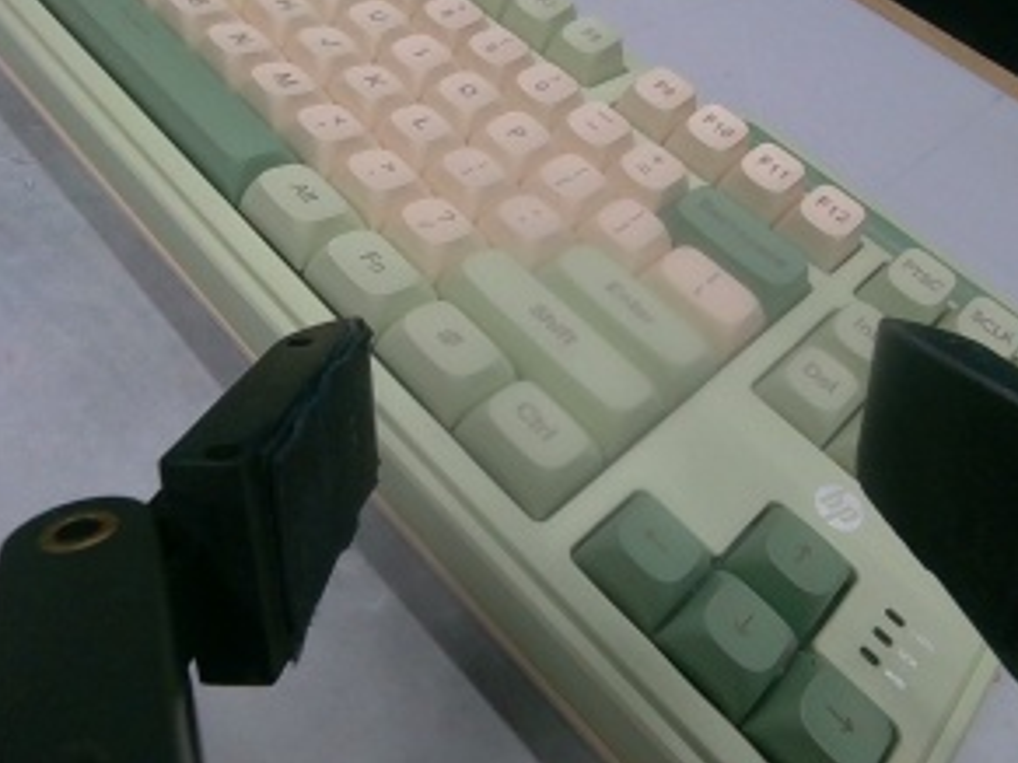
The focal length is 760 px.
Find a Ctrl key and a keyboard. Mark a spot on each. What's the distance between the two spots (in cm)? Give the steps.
Ctrl key: pixel (519, 435), depth ≈ 13.5 cm
Keyboard: pixel (393, 145), depth ≈ 18.0 cm
Gap in the image plane ≈ 7.1 cm
Depth gap = 18.0 − 13.5 = 4.5 cm
Straight-line distance = √(gap in the image plane² + depth gap²) = √(7.1² + 4.5²) = 8.4 cm
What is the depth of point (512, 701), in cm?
13.3
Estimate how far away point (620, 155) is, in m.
0.192
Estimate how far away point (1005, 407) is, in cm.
7.4
